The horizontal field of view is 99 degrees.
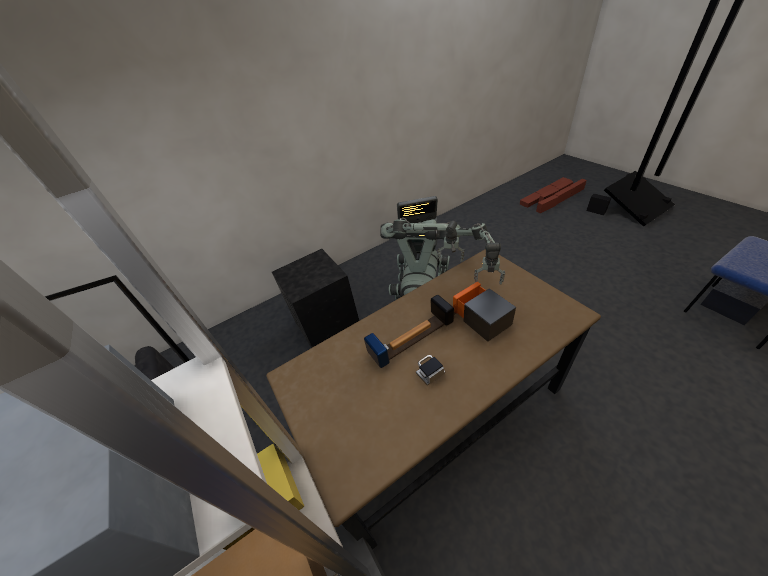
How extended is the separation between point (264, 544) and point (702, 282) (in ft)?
11.893

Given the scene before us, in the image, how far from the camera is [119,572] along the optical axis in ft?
1.484

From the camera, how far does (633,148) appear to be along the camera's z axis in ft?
13.198

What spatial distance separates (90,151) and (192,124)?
60.4cm

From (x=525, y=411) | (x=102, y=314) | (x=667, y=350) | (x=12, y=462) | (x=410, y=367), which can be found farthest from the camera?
(x=102, y=314)

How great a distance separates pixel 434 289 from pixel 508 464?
113.4 centimetres

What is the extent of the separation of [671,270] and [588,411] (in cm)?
174.1

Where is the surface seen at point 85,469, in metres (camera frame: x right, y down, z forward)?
(-0.413, 0.251, 0.452)

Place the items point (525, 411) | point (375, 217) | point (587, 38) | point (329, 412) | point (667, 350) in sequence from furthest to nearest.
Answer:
1. point (587, 38)
2. point (375, 217)
3. point (667, 350)
4. point (525, 411)
5. point (329, 412)

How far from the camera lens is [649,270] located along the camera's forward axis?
293.4 cm

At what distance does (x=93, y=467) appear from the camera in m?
0.453

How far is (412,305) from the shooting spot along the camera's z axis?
1.918m

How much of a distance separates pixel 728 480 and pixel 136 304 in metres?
3.270

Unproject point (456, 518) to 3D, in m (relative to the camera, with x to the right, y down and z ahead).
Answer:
(0.398, 1.266, 1.795)

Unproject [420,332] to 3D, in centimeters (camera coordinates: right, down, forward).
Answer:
(19.2, 23.5, 172.4)

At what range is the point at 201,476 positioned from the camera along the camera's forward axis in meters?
0.431

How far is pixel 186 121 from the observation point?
7.120 ft

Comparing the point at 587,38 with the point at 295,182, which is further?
the point at 587,38

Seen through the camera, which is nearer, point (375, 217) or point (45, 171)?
point (45, 171)

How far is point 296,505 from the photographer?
116.8 cm

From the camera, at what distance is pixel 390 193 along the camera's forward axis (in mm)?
3421

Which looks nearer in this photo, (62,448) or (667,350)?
(62,448)

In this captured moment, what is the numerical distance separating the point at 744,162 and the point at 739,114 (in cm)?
47.1
